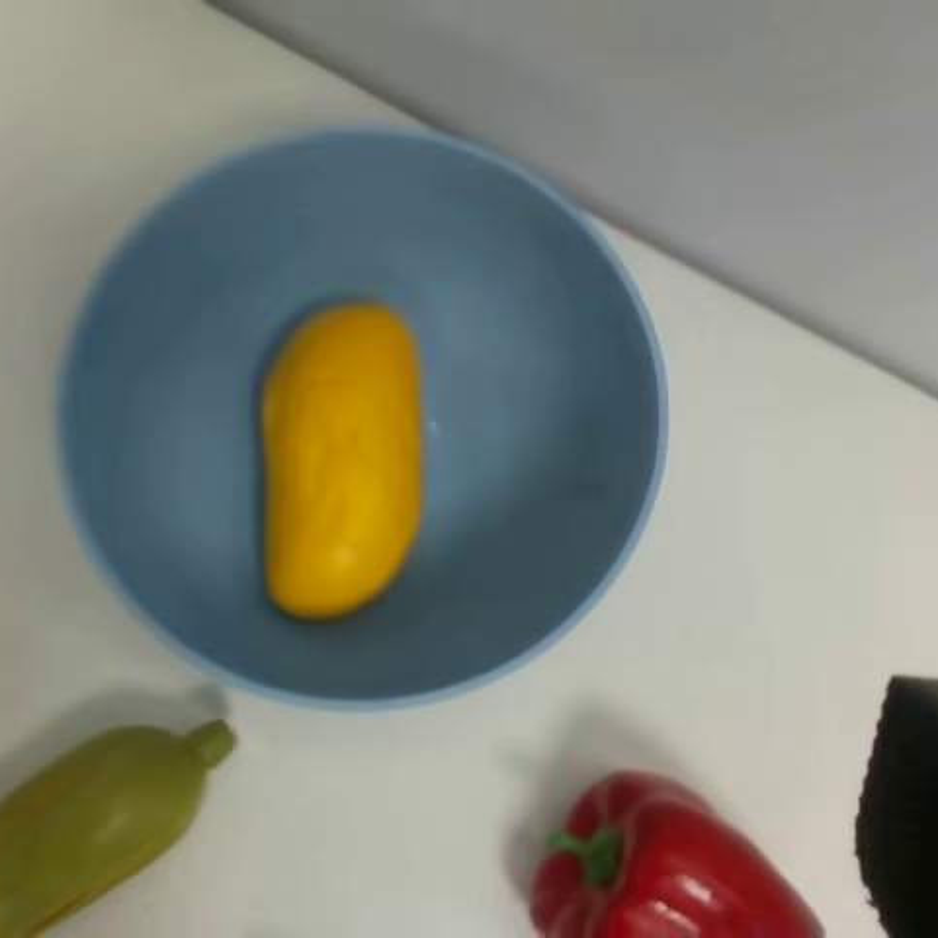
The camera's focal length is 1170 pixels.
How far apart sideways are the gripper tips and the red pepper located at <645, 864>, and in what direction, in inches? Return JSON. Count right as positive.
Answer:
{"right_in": 3.3}
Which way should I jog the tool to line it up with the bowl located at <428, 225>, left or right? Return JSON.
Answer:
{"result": "right"}
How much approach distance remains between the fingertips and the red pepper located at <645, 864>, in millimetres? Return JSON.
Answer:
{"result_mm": 182}
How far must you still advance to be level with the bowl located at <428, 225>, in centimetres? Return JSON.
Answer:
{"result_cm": 32.6}
